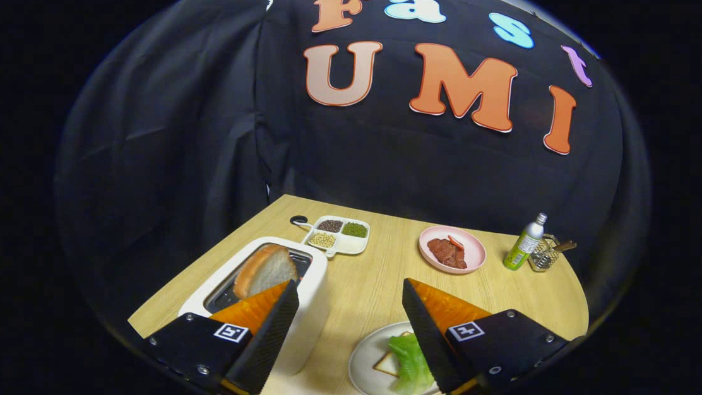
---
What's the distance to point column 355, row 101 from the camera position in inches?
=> 27.7 in
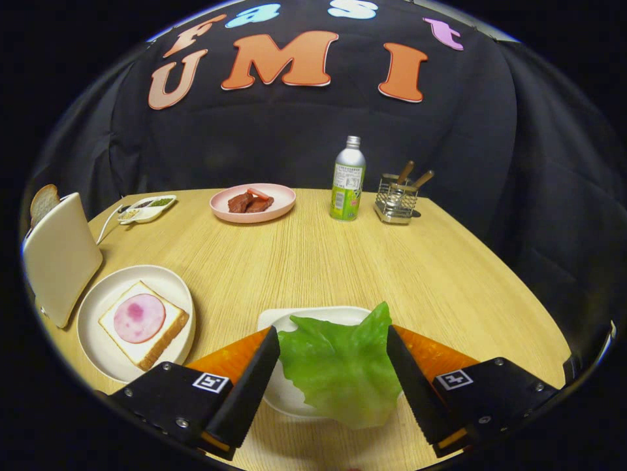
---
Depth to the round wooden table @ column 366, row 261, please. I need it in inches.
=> 12.8 in
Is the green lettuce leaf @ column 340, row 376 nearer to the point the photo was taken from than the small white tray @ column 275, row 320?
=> Yep
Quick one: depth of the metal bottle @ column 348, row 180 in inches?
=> 15.9 in
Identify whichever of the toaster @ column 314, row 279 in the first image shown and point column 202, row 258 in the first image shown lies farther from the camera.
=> Point column 202, row 258 in the first image shown
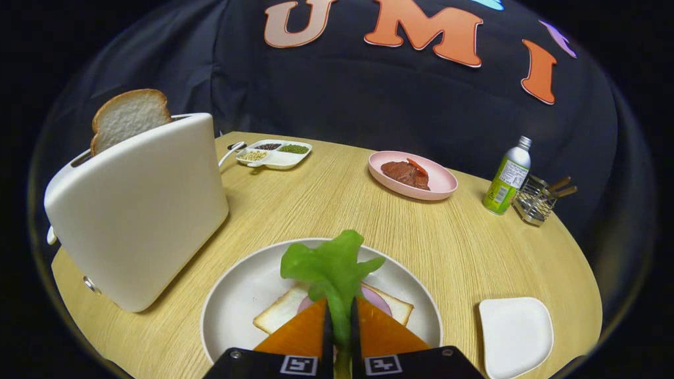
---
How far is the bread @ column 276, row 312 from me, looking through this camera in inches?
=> 5.3 in
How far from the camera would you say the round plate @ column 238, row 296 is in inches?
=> 6.0 in
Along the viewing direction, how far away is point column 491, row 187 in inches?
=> 15.5 in
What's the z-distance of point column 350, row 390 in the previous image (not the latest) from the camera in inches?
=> 4.9 in
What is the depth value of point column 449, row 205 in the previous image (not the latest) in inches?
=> 27.9 in
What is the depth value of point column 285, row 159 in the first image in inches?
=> 38.5 in
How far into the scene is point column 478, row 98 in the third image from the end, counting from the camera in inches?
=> 20.2 in
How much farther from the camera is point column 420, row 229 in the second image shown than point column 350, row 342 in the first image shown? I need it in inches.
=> 7.4 in
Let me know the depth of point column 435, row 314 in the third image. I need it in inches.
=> 5.5 in
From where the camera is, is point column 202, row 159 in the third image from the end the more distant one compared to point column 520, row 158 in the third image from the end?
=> Yep
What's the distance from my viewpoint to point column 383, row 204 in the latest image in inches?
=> 14.4 in
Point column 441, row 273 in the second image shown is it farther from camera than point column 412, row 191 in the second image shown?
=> Nope
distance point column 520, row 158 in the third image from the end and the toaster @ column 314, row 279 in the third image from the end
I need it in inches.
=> 30.6 in
